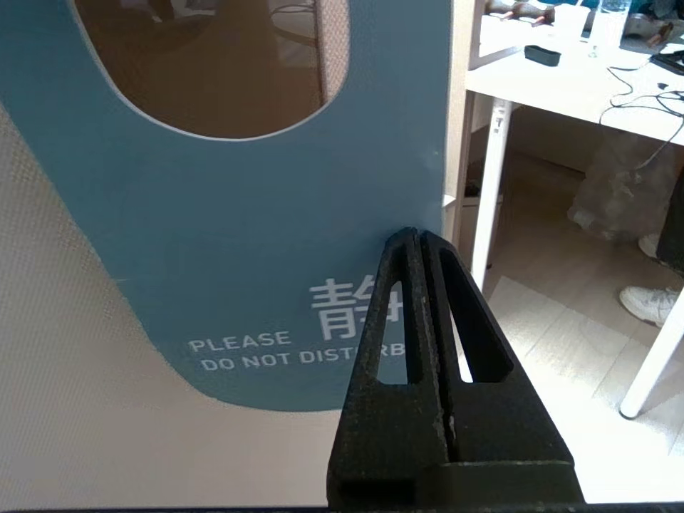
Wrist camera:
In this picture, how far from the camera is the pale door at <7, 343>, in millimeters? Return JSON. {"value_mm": 164}
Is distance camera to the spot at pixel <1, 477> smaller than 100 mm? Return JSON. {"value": false}
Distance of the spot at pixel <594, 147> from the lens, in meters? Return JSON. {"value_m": 1.880}
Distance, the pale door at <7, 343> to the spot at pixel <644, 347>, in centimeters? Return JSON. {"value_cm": 147.4}
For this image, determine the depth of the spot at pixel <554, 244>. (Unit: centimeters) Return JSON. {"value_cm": 162.4}
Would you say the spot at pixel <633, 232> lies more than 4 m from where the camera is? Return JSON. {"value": false}
